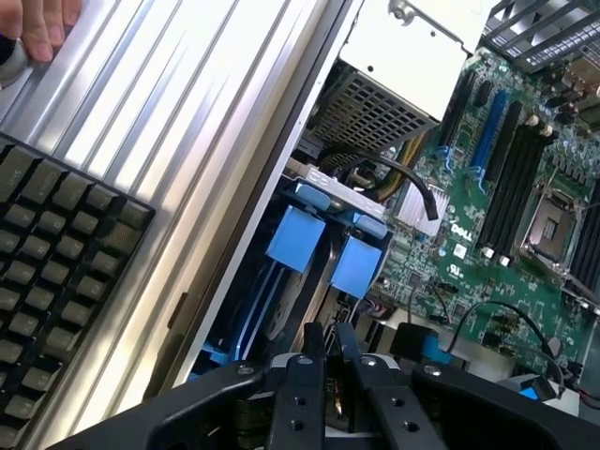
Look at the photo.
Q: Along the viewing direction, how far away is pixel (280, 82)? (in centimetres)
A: Pixel (280, 82) sits about 33.7 centimetres away.
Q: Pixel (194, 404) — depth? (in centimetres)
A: Roughly 8.5 centimetres.
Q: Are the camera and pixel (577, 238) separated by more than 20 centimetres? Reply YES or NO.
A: YES
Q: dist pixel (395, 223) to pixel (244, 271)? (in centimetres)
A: Roughly 18.5 centimetres.
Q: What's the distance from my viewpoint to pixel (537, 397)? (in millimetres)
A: Looks like 231 millimetres.
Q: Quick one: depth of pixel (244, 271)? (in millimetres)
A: 196 millimetres, roughly.
